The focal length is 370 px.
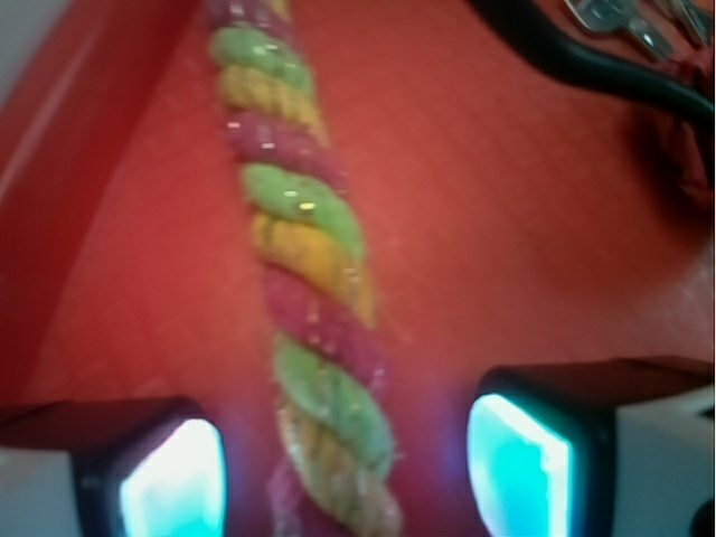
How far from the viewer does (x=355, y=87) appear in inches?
3.07

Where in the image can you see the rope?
(308, 291)

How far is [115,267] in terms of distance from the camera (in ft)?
0.218

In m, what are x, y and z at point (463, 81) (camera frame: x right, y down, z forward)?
(0.028, -0.043, 0.081)

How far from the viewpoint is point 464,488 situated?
0.206ft

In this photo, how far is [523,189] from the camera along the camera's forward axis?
76 mm

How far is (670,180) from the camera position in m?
0.081

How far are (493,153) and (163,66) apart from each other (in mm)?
73

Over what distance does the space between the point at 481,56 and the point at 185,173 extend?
0.235 ft

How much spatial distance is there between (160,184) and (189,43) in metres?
0.034

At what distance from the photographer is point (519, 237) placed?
7.4cm

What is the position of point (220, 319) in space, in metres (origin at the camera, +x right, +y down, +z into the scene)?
(-0.021, 0.008, 0.066)

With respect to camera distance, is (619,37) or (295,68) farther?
(619,37)

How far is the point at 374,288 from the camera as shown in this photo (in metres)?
0.069

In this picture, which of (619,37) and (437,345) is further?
(619,37)

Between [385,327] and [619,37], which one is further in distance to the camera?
[619,37]

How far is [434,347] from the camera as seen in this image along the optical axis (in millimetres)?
68
